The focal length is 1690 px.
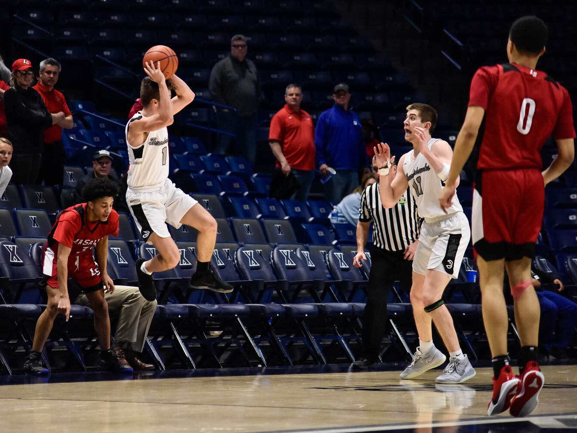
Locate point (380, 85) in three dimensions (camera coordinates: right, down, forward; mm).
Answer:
(1442, -2041, 26376)

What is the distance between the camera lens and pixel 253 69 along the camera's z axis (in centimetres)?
2206

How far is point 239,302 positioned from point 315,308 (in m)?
2.17

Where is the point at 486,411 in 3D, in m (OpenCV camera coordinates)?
(0.91, 0.89, 7.75)

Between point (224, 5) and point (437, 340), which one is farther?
point (224, 5)

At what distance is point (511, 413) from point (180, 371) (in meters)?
6.09

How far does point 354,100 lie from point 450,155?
47.6 ft

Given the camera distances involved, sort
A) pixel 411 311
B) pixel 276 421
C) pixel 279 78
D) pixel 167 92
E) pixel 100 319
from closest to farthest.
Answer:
pixel 276 421
pixel 167 92
pixel 100 319
pixel 411 311
pixel 279 78

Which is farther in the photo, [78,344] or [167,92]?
[78,344]

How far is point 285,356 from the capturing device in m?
14.9

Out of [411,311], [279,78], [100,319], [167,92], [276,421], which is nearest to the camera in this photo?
[276,421]

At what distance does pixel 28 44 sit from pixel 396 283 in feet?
23.1

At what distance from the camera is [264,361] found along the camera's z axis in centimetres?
1446

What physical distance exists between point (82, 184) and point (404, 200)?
3.44 meters

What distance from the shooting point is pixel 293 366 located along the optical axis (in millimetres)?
14531

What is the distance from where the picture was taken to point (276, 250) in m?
16.4

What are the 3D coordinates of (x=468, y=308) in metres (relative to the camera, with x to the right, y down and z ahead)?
(1.74, 0.89, 16.33)

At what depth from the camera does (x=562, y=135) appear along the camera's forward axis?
8031mm

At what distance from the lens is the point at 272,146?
20.0 meters

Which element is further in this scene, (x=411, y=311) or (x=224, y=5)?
(x=224, y=5)

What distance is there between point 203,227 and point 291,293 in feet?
18.3

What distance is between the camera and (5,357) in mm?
13329

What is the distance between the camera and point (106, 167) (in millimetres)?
16001
